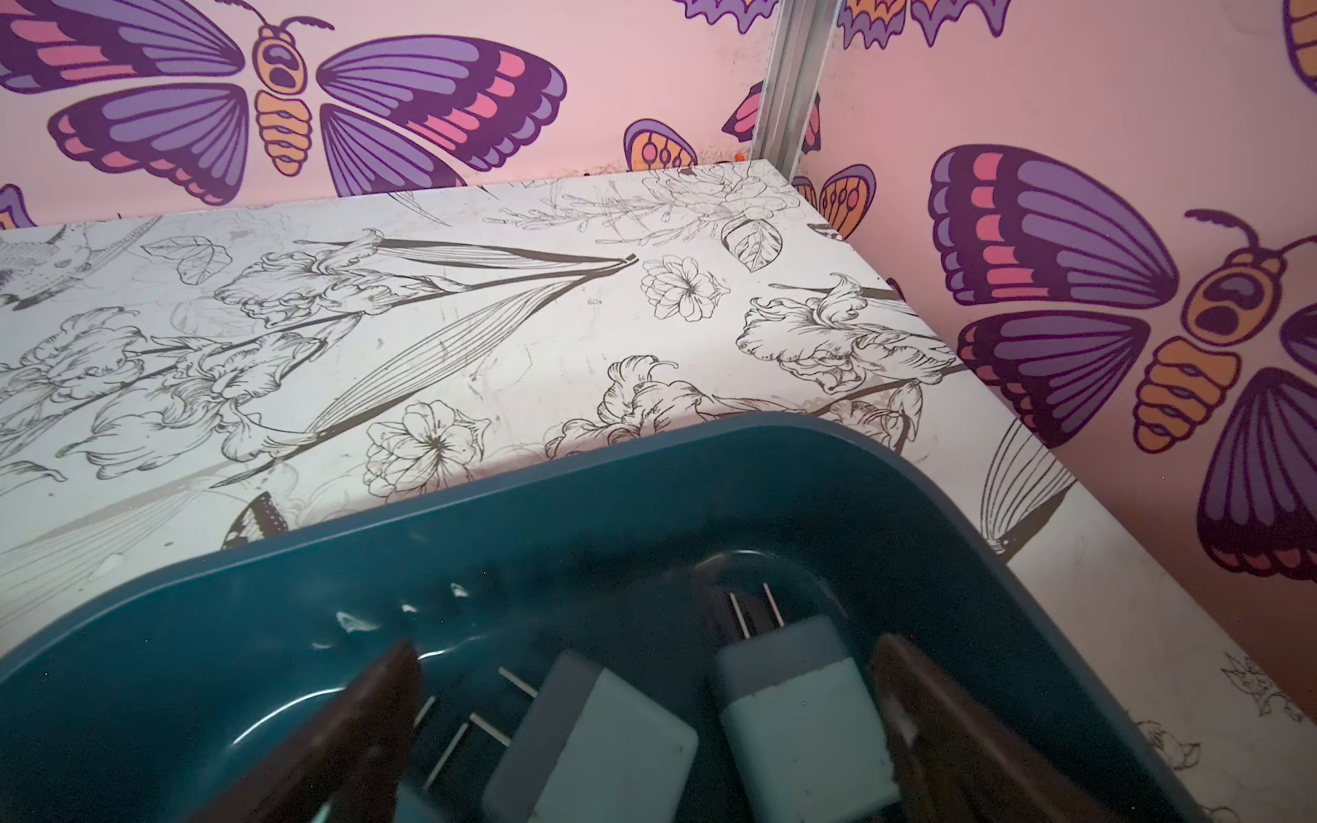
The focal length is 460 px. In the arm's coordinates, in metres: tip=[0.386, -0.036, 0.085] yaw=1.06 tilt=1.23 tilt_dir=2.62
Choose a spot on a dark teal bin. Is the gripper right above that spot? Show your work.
Dark teal bin: at (578, 553)
Where the gripper would land: (645, 725)
Error right in the image: about -0.024 m
Error up in the image: about 0.047 m
Image right, in the arm's axes = (cos(yaw), sin(yaw)) = (cos(1.06), sin(1.06)) = (0.489, 0.872)
Image up, in the arm's axes = (-sin(yaw), cos(yaw)) = (-0.872, 0.489)
Move = error right * image right + error up * image up = -0.024 * (0.489, 0.872) + 0.047 * (-0.872, 0.489) = (-0.053, 0.002) m
New position = tip + move = (0.386, -0.036) + (-0.053, 0.002) = (0.333, -0.034) m
Length of the move = sqrt((-0.053)^2 + 0.002^2) = 0.053 m
Lined up (within 0.02 m)? 0.053 >= 0.02, so no
